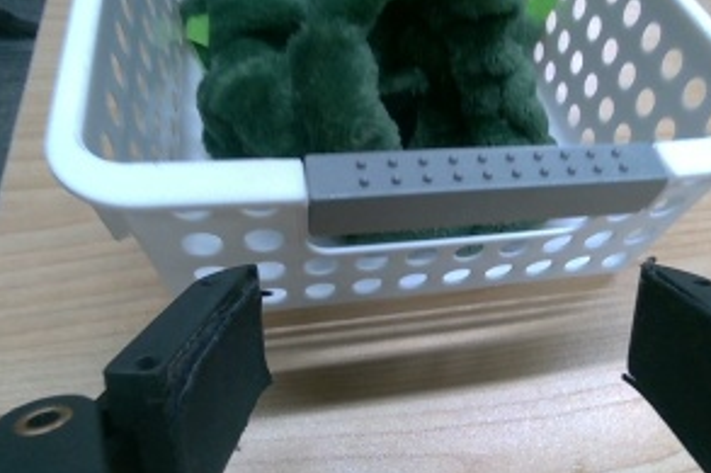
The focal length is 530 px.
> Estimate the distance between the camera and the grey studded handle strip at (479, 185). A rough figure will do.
About 0.11 m.
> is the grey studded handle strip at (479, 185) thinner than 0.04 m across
Yep.
